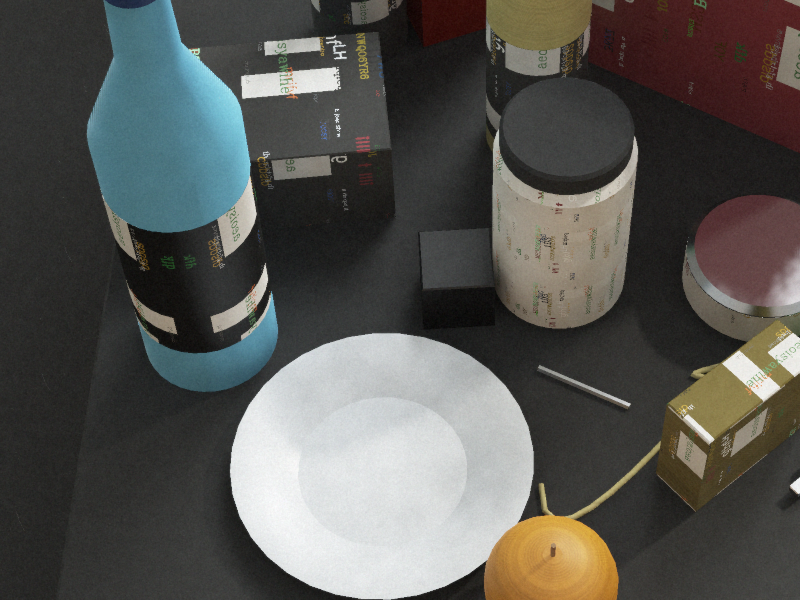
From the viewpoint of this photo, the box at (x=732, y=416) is 92.0 centimeters away.
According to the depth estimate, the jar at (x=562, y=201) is 94.2 centimeters from the camera.
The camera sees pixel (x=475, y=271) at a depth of 101.7 centimeters.
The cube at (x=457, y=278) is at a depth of 101.5 centimeters.
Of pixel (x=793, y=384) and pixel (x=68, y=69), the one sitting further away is pixel (x=68, y=69).
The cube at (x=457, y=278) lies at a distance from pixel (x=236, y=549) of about 19.1 centimeters.
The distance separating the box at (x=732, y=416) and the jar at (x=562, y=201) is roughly 13.9 centimeters.
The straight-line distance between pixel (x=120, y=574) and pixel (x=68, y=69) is 131.8 centimeters.
